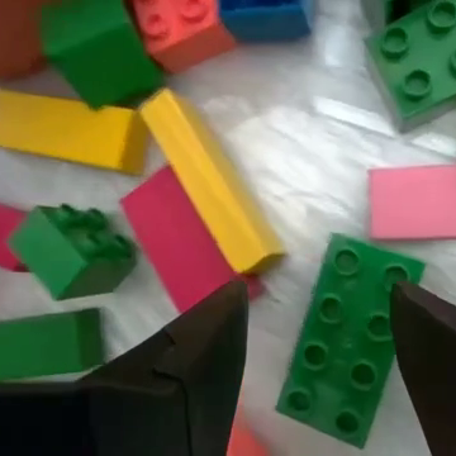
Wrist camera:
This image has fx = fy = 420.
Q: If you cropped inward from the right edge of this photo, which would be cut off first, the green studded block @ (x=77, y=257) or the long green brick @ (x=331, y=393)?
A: the long green brick
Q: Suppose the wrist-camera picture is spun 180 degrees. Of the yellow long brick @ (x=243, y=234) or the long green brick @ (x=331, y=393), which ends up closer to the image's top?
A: the long green brick
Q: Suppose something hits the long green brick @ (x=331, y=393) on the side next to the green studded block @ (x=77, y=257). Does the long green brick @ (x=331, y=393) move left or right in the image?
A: right
